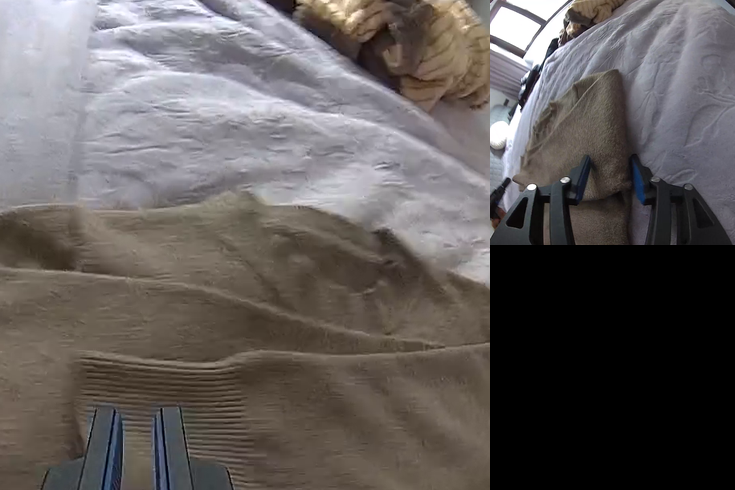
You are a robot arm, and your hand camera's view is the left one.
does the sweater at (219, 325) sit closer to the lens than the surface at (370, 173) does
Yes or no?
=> yes
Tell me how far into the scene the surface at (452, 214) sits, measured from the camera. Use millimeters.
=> 442 millimeters
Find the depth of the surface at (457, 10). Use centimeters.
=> 63.7 centimeters
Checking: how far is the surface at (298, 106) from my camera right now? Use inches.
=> 17.1 inches
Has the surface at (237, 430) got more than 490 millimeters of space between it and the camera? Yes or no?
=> no
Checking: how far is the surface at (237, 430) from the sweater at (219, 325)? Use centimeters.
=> 5.1 centimeters
